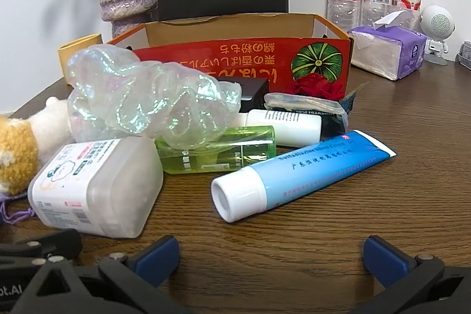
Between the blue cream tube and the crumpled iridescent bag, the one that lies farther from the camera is the blue cream tube.
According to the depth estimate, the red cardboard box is 27.9 cm from the camera.
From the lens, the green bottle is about 18.9 cm away.
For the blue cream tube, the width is 3.1 cm.
